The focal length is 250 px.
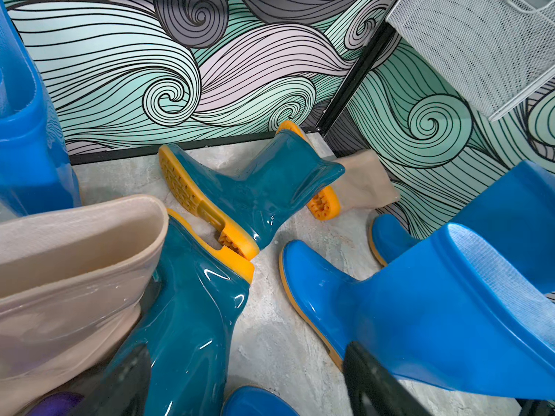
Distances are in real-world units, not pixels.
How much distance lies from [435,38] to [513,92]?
0.510 ft

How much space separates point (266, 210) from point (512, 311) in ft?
1.01

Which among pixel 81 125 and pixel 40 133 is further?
pixel 81 125

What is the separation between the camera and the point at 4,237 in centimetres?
10.4

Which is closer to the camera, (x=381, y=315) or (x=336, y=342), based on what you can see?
(x=381, y=315)

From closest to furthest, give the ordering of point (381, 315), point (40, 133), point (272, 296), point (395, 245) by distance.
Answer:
point (40, 133) < point (381, 315) < point (272, 296) < point (395, 245)

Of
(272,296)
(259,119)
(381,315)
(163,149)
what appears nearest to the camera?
(381,315)

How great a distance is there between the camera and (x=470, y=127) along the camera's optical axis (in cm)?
55.8

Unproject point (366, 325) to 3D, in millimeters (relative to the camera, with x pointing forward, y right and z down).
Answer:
(351, 118, 149)

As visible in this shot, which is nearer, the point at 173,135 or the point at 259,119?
the point at 173,135

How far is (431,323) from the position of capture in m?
0.26

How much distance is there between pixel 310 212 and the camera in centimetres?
57.7

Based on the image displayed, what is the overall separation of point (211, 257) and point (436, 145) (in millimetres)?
559

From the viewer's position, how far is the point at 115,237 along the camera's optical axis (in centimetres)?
13.8

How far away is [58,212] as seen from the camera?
0.12 m

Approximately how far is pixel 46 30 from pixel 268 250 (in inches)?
17.69

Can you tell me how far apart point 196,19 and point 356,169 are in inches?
18.33

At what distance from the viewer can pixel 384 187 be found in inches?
26.98

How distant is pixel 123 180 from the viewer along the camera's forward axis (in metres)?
0.43

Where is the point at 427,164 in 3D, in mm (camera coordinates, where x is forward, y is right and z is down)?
(634, 349, -97)

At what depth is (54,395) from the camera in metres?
0.24

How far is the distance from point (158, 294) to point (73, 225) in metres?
0.20

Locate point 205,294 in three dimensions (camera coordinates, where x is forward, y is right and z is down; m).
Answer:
(0.325, -0.099, 0.110)
